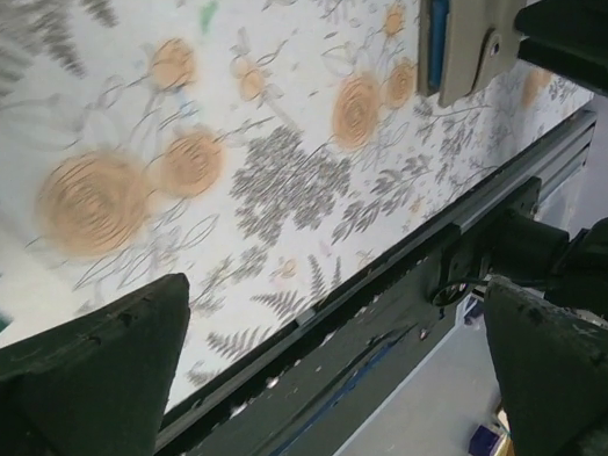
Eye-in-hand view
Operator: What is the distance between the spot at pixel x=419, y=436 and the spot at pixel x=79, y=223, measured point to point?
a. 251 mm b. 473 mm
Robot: b.
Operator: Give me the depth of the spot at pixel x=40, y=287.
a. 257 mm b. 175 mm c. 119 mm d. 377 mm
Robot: b.
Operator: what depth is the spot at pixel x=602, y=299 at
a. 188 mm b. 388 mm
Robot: b.
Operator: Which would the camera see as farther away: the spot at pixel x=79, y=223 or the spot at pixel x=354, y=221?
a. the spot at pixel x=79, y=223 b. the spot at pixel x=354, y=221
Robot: b.
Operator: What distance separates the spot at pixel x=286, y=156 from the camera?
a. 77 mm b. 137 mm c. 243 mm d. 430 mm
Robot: c.
